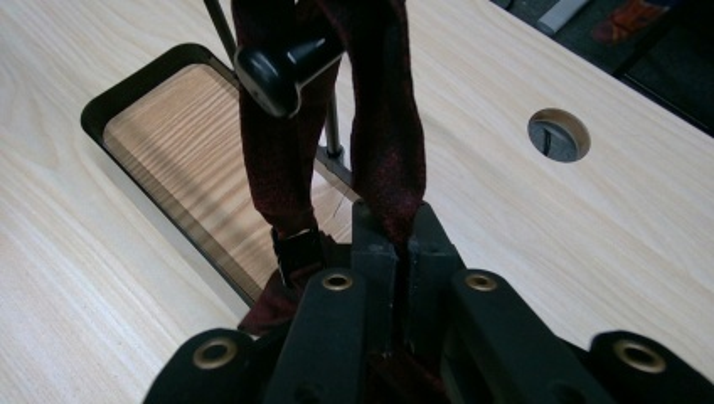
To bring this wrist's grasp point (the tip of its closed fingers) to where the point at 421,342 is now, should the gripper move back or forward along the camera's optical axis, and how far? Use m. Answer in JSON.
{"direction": "back", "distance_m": 0.030}

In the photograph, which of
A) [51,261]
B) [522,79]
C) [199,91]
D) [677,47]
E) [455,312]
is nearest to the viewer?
[455,312]

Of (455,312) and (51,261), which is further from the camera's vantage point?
(51,261)

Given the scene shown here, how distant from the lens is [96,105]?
0.248 meters

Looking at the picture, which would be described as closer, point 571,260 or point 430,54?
point 571,260

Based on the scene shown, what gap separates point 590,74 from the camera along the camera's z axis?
30.9 cm

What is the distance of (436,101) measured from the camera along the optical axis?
0.292 metres

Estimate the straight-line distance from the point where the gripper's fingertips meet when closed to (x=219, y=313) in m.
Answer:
0.160

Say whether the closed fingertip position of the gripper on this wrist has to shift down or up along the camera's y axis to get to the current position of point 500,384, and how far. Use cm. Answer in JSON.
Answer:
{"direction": "down", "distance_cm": 1.9}

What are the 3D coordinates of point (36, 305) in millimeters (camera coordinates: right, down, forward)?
(-197, 64, 224)

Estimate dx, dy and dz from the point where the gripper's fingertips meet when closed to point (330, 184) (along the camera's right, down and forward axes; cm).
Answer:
(-2.6, -1.8, 14.1)

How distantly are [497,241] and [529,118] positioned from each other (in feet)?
0.359

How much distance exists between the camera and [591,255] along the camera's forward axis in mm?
250

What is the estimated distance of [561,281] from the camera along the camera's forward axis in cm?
24.3

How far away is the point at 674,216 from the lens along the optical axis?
0.264 meters

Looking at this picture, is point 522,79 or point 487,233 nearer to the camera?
point 487,233

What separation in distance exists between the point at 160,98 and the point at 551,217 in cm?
29.9

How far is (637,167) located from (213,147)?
0.317 metres

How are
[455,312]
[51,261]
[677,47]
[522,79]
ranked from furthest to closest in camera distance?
[677,47], [522,79], [51,261], [455,312]

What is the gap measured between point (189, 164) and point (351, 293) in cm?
22.3

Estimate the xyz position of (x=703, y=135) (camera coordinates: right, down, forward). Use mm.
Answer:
(276, -53, 290)

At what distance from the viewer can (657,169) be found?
27.8 centimetres

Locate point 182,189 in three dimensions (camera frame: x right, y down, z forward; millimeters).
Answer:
(-118, -8, 247)

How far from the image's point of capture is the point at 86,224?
0.244 m

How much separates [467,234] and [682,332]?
148mm

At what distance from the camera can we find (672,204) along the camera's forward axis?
0.876 ft

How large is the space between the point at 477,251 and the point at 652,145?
0.174 m
